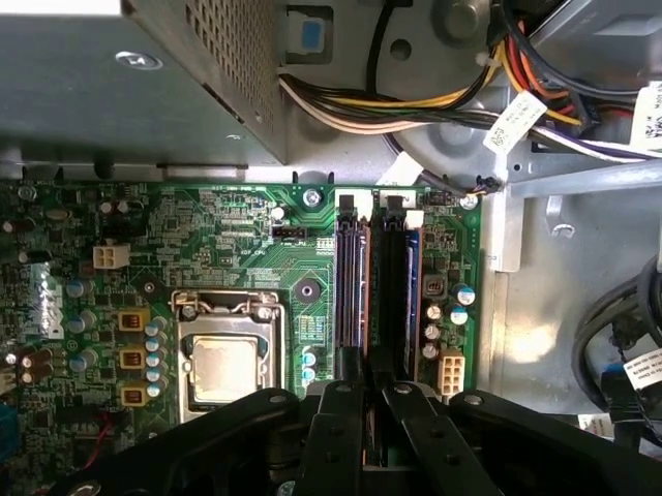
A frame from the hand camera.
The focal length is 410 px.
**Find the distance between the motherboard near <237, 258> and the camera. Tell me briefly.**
I'd say 19.1 centimetres.

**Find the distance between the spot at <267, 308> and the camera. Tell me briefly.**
I'd say 19.2 centimetres.

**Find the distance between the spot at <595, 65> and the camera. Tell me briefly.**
I'd say 15.8 centimetres.

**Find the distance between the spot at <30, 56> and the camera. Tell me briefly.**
I'd say 5.8 centimetres.

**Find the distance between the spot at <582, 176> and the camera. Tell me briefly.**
I'd say 13.2 centimetres.

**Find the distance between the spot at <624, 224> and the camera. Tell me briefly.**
I'd say 20.6 centimetres.

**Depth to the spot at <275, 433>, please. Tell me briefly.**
Approximately 10.3 centimetres.

